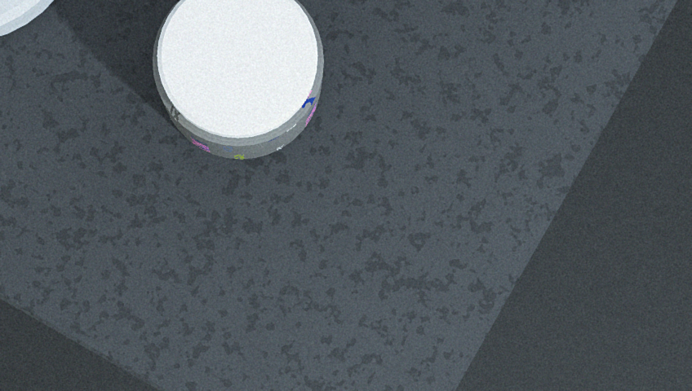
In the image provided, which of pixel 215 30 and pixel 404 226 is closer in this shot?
pixel 215 30

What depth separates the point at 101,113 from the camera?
116.5 cm

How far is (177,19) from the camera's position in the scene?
42.28 inches

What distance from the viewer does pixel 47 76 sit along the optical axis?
1166mm

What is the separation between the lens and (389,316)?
1.16 meters

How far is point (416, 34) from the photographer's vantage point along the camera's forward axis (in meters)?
1.17

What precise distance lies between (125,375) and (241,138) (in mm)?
746

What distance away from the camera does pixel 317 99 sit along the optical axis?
1.14 m

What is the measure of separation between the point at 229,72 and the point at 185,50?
0.074ft

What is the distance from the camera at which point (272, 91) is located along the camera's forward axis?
1073 mm

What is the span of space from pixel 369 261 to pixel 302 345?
0.174 ft

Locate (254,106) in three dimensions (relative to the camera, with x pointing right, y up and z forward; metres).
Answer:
(-0.042, 0.041, 1.072)

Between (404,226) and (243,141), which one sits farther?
(404,226)

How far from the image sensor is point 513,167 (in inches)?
46.00

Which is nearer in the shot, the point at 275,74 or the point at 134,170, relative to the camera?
the point at 275,74

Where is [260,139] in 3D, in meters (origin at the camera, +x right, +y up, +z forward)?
(-0.040, 0.026, 1.090)

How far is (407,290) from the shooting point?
1.16 meters

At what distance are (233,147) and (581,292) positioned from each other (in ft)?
2.50

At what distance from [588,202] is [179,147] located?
71.3 cm

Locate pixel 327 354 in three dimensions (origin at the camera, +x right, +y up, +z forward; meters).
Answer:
(-0.009, -0.079, 1.159)

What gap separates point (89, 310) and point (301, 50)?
0.18 m
